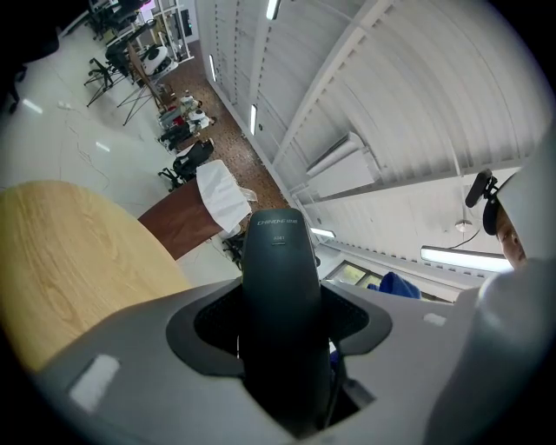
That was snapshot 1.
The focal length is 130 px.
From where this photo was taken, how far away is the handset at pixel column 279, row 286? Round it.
0.1 meters.
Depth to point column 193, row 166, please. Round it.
2.0 meters.
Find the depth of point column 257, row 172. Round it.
4.2 meters.
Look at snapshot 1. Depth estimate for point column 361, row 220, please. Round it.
2.5 meters.
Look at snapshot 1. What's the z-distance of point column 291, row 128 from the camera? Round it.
2.4 meters.
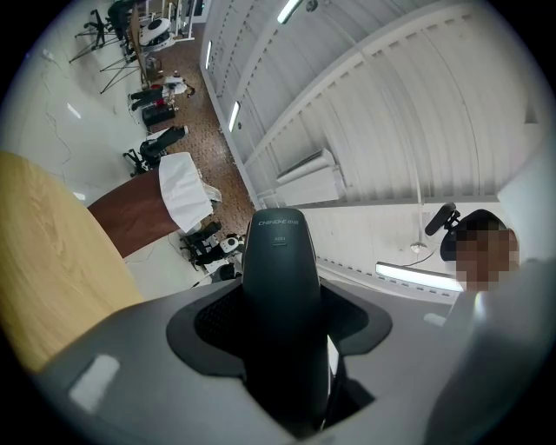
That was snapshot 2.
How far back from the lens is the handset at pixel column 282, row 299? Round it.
0.1 meters.
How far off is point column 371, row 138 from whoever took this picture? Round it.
1.2 meters.
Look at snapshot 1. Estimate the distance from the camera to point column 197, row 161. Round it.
2.0 meters.
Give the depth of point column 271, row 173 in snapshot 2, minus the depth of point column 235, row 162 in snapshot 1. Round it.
-0.6 meters.
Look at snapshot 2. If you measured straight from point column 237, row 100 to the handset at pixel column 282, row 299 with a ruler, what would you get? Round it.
4.5 meters.
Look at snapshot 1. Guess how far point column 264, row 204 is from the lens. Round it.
4.2 meters.
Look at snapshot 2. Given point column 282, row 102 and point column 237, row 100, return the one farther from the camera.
Point column 237, row 100.
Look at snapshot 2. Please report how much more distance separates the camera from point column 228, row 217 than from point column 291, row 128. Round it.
1.8 meters.
